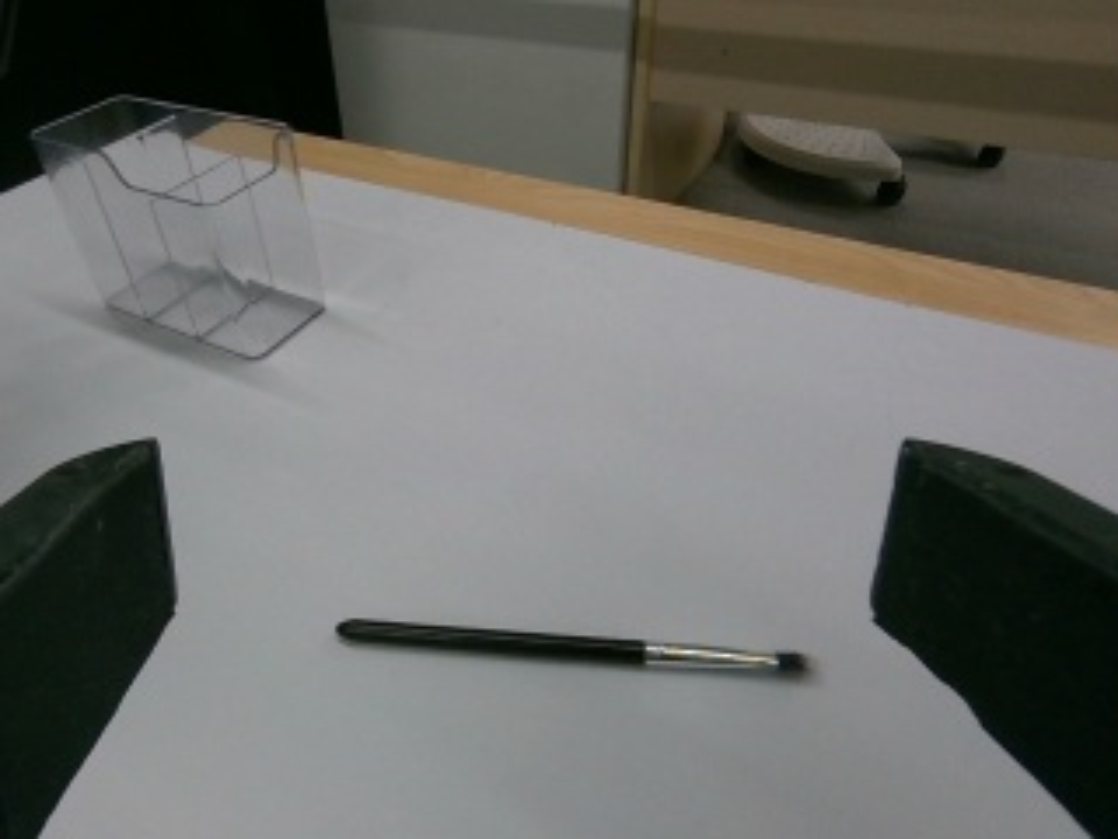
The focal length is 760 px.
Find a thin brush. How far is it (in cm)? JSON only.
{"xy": [571, 644], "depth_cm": 24.7}
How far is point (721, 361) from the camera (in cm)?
35.8
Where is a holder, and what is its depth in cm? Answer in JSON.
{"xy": [179, 221], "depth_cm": 34.5}
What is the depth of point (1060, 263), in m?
1.445
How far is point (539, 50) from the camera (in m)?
1.443
